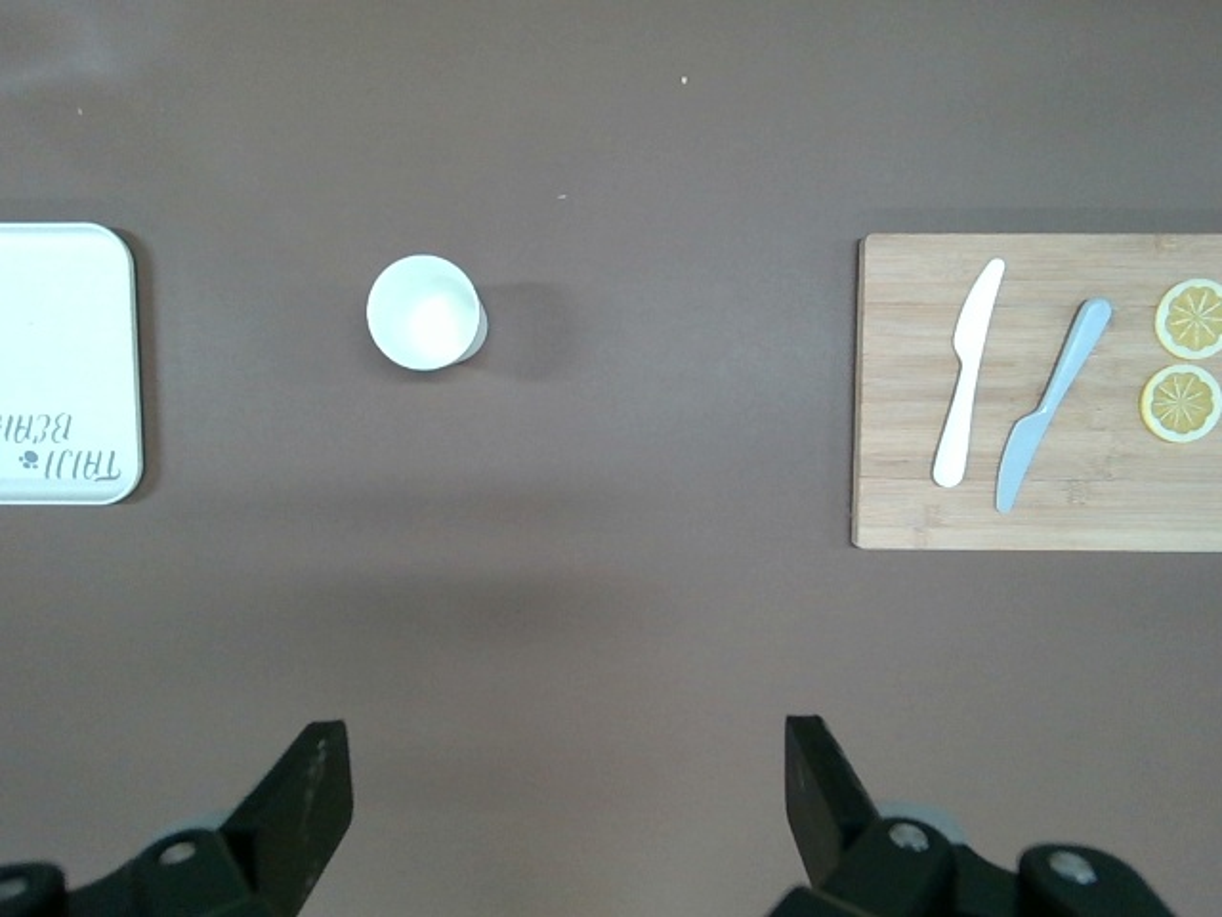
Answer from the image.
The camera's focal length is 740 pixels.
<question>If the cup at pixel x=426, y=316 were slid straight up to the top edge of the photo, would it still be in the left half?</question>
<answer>Yes.</answer>
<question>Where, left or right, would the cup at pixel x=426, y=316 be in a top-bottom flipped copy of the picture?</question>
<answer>Left.</answer>
